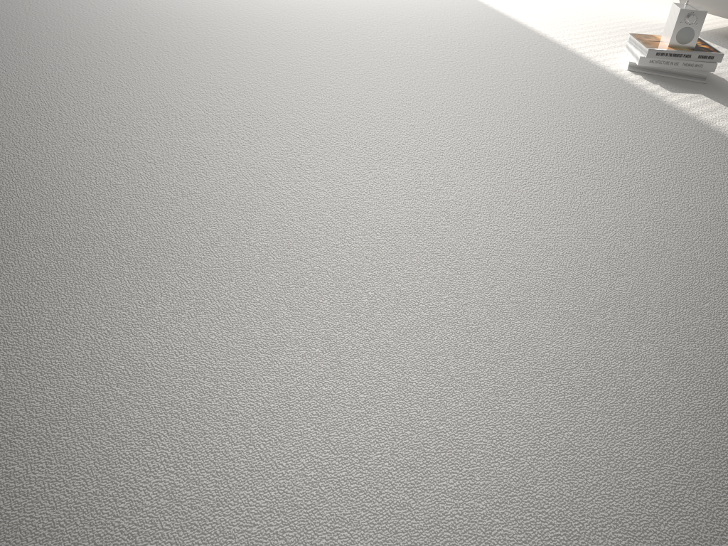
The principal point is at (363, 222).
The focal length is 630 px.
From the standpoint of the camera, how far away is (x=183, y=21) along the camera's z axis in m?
2.40

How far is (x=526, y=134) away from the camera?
1.72 m

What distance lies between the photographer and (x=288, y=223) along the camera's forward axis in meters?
1.27

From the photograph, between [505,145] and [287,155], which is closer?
[287,155]

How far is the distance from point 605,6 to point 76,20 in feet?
7.83

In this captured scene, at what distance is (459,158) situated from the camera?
1565 mm

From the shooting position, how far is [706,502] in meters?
0.79

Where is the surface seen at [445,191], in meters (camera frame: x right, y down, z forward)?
(0.18, -0.07, 1.42)

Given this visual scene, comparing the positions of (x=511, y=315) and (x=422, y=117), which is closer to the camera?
(x=511, y=315)

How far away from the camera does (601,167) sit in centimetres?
158

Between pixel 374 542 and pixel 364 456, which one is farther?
pixel 364 456

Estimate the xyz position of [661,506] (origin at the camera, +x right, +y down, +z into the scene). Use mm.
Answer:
(372, 354, 785)

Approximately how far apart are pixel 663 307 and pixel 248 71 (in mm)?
1400

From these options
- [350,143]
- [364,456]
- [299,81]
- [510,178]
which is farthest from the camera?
[299,81]

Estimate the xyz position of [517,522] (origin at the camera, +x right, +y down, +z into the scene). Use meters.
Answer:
(0.18, 0.36, 0.75)

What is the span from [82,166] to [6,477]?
809 mm

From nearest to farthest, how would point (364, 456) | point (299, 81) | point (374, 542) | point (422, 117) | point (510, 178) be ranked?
point (374, 542) → point (364, 456) → point (510, 178) → point (422, 117) → point (299, 81)

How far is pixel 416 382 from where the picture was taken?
0.93 meters

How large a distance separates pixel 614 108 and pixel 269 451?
156 centimetres

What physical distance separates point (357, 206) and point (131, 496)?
74 cm

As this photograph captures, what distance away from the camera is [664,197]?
57.7 inches

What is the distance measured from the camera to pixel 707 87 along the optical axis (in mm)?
2143

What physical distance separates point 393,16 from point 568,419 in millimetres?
2110
